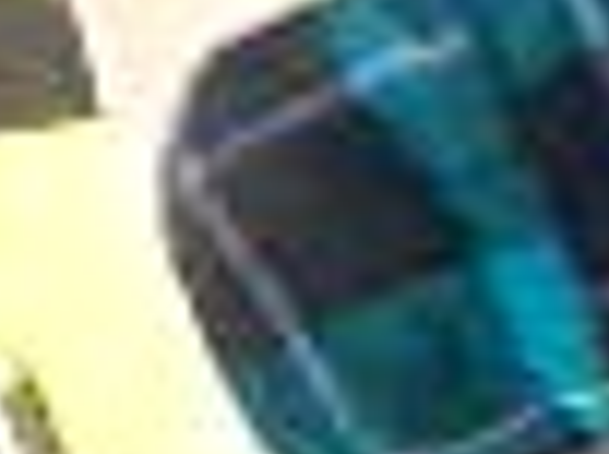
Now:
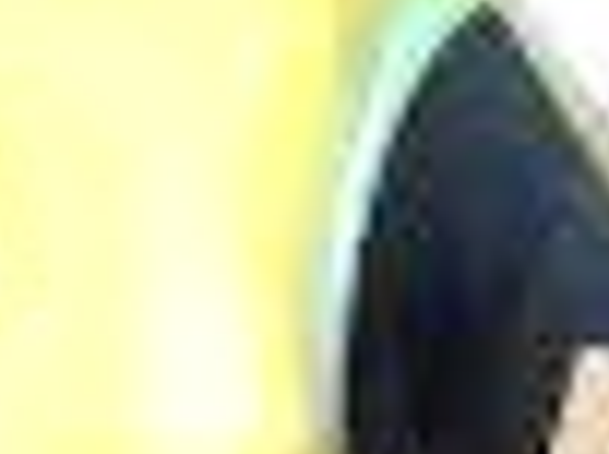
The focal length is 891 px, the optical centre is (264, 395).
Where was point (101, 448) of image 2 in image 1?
out of view
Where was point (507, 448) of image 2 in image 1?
out of view
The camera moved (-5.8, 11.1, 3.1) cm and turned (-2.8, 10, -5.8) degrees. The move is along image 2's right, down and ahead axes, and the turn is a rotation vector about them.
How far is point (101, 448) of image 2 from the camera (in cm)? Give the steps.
In image 1: out of view, so can't triangulate
Estimated depth ≈ 53.1 cm
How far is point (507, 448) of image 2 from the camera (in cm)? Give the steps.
In image 1: out of view, so can't triangulate
Estimated depth ≈ 87.3 cm
